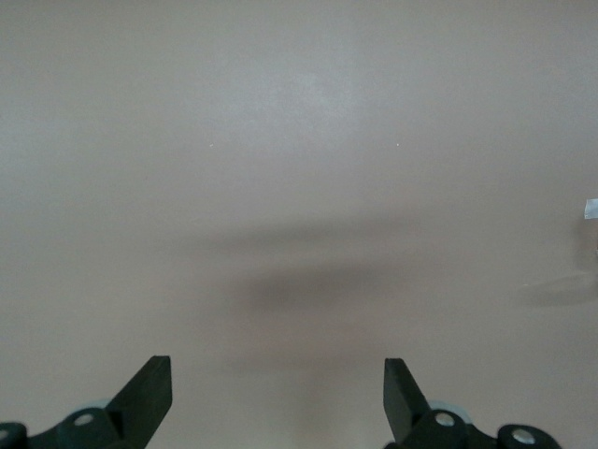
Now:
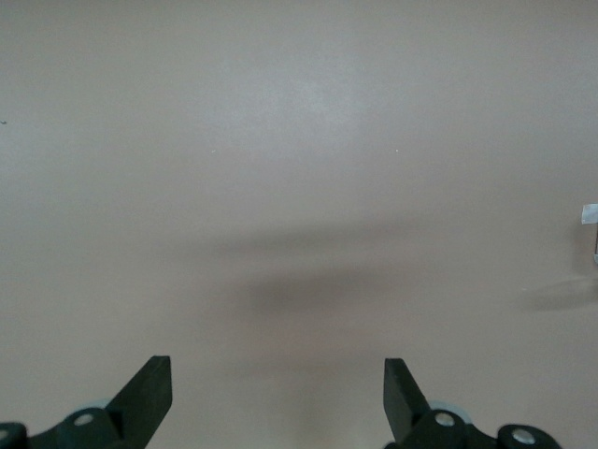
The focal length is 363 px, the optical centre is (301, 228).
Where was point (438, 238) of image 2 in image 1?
[440, 234]
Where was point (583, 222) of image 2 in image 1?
[586, 217]
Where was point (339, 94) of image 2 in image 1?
[339, 88]
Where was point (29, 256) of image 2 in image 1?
[24, 253]
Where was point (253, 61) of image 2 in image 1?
[251, 53]
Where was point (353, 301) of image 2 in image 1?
[354, 298]
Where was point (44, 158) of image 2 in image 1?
[38, 153]
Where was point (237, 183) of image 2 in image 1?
[236, 178]
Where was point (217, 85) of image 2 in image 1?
[214, 78]
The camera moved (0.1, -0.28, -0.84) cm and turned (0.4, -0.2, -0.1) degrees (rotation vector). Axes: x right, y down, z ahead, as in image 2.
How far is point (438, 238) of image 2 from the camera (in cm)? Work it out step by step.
In image 1: (440, 234)
Lens distortion: small
Without the rotation = (440, 234) rotated by (-0.4, 0.2, 0.1) degrees = (441, 237)
Shift in x = 441 - 438 = 3 px, too small to triangulate
Depth by eye ≈ 57.0 cm
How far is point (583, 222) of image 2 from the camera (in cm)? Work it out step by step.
In image 1: (586, 217)
Lens distortion: small
Without the rotation = (586, 217) rotated by (-0.4, 0.2, 0.1) degrees = (588, 220)
Shift in x = 588 - 583 = 5 px, too small to triangulate
Depth by eye ≈ 56.3 cm
